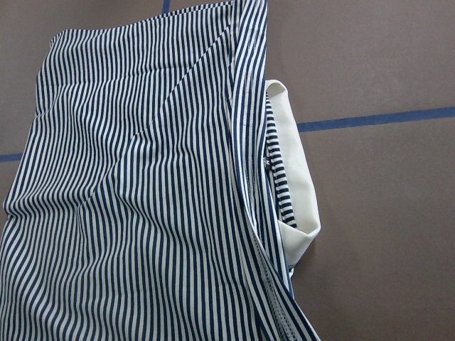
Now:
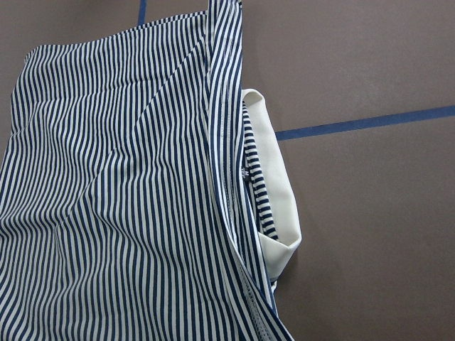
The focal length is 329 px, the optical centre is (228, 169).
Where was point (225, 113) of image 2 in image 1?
[249, 102]
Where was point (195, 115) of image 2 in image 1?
[217, 103]
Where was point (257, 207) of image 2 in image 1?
[277, 195]
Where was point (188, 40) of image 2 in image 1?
[212, 30]
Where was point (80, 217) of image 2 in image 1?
[102, 198]
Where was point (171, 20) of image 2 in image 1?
[197, 9]
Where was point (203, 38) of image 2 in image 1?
[228, 28]
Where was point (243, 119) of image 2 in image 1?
[266, 110]
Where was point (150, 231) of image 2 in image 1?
[170, 214]
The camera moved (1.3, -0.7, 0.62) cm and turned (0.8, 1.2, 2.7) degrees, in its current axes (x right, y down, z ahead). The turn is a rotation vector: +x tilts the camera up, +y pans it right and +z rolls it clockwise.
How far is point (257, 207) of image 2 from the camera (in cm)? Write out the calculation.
In image 1: (277, 195)
Lens distortion: small
Without the rotation = (277, 195) rotated by (-0.8, -1.2, -2.7) degrees = (271, 197)
Shift in x = 271 - 257 = 14 px
Pixels from centre = 271 - 228 = 43 px
Depth = (focal length × move right - pixels from centre × move ahead) / shift = (329 × 1.3 - 43 × 0.62) / 14 = (427.7 - 26.66) / 14 = 401.04 / 14 = 28.6 cm
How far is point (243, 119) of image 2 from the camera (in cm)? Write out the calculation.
In image 1: (266, 110)
Lens distortion: small
Without the rotation = (266, 110) rotated by (-0.8, -1.2, -2.7) degrees = (256, 113)
Shift in x = 256 - 243 = 13 px
Pixels from centre = 256 - 228 = 28 px
Depth = (focal length × move right - pixels from centre × move ahead) / shift = (329 × 1.3 - 28 × 0.62) / 13 = (427.7 - 17.36) / 13 = 410.34 / 13 = 31.6 cm
